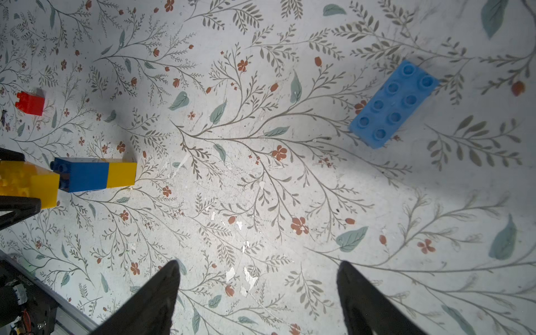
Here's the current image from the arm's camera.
What's the actual width across the light blue brick, in mm? Just the number.
32

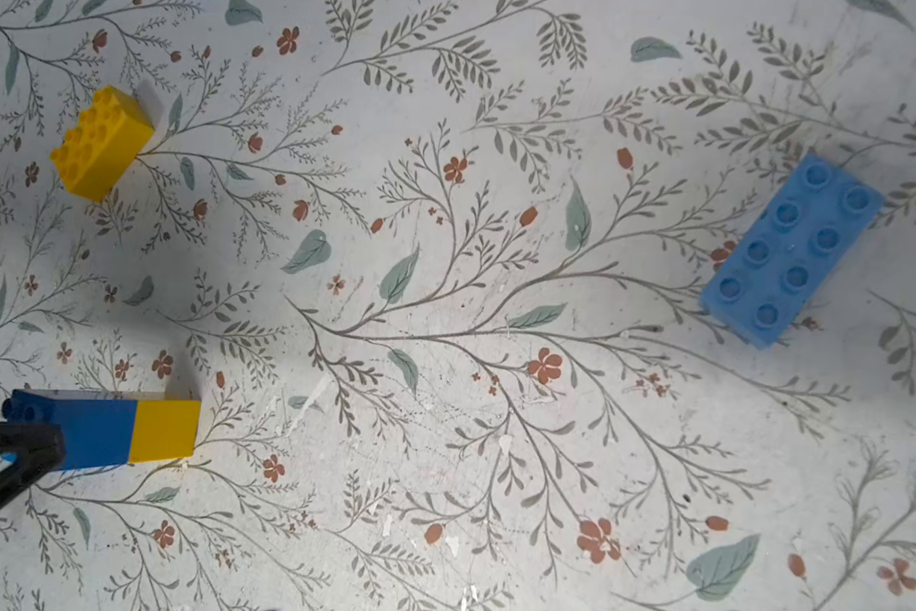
What's the actual width across the light blue long brick @ (x=790, y=251), in mm? Just the number.
32

